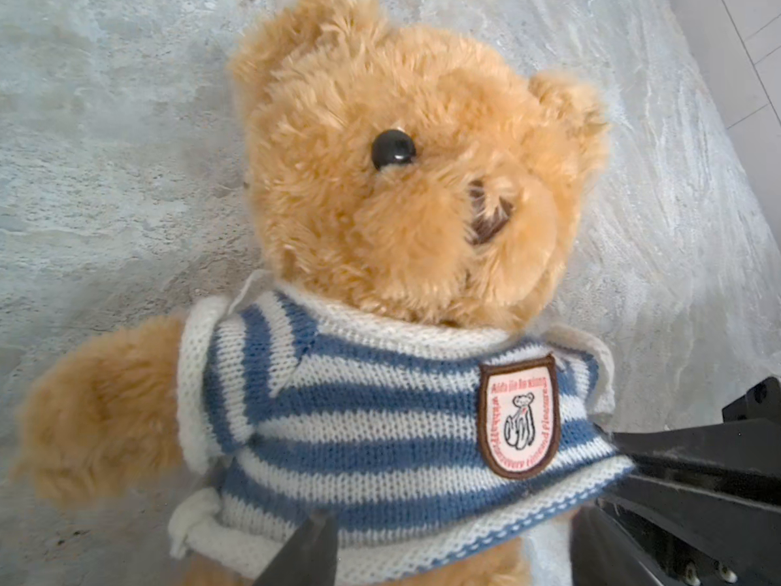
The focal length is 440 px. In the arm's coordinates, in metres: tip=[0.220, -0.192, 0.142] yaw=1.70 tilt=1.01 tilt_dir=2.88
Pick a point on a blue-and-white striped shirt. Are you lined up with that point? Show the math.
Blue-and-white striped shirt: pixel (332, 397)
Spot straight below the gripper: (378, 524)
Offset right in the picture ≈ -0.016 m
Offset up in the picture ≈ 0.031 m
Picture right, in the arm's axes = (cos(yaw), sin(yaw)) = (cos(1.70), sin(1.70)) = (-0.129, 0.992)
Picture up, in the arm's axes = (-sin(yaw), cos(yaw)) = (-0.992, -0.129)
Move = offset right × picture right + offset up × picture up = -0.016 × (-0.129, 0.992) + 0.031 × (-0.992, -0.129) = (-0.029, -0.020) m
New position = tip + move = (0.220, -0.192) + (-0.029, -0.020) = (0.191, -0.212) m
Distance to move = √((-0.029)² + (-0.020)²) = 0.035 m
Lined up (within 0.02 m)? 0.035 ≥ 0.02, so no
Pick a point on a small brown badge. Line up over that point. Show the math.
Small brown badge: pixel (519, 406)
Spot straight below the gripper: (378, 524)
Offset right in the picture ≈ 0.039 m
Offset up in the picture ≈ 0.030 m
Picture right, in the arm's axes = (cos(yaw), sin(yaw)) = (cos(1.70), sin(1.70)) = (-0.129, 0.992)
Picture up, in the arm's axes = (-sin(yaw), cos(yaw)) = (-0.992, -0.129)
Move = offset right × picture right + offset up × picture up = 0.039 × (-0.129, 0.992) + 0.030 × (-0.992, -0.129) = (-0.035, 0.035) m
New position = tip + move = (0.220, -0.192) + (-0.035, 0.035) = (0.185, -0.157) m
Distance to move = √((-0.035)² + 0.035²) = 0.049 m
Already lined up (within 0.02 m)? 0.049 ≥ 0.02, so no
